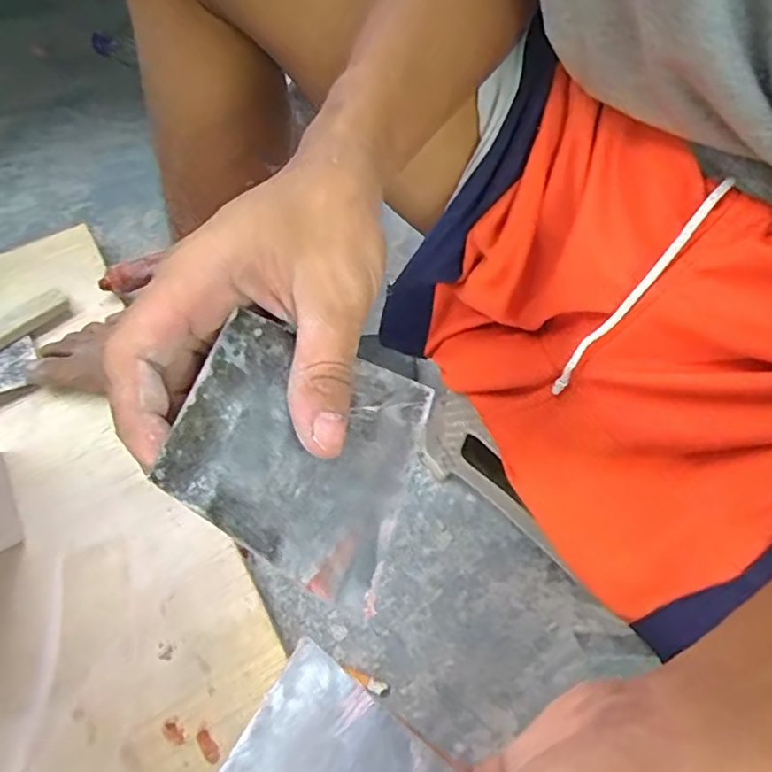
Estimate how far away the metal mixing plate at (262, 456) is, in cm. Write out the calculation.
Edges: (182, 407), (398, 503)
Actual size ≈ 9.3 cm
Size in pixels = √((398 − 182)² + (503 − 407)²) = 236 px
Focal length ≈ 600 px
Depth = focal length × actual size / size in pixels = 600 × 9.3 / 236 = 23.6 cm
